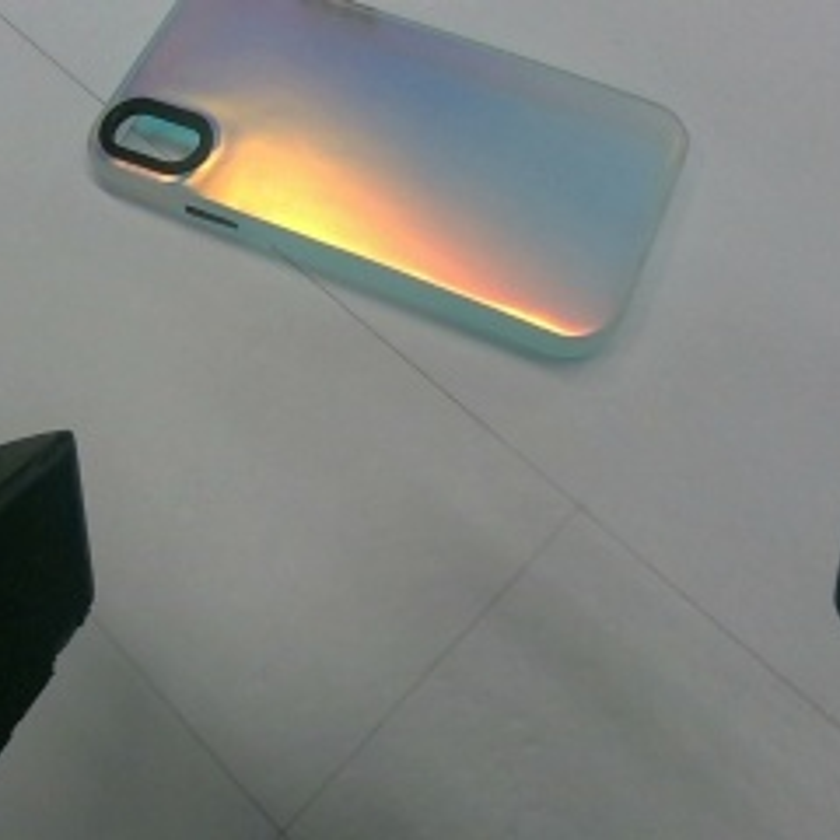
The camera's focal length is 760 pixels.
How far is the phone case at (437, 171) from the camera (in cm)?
20.3
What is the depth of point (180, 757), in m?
0.158
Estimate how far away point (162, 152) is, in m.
0.197
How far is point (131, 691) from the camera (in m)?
0.163
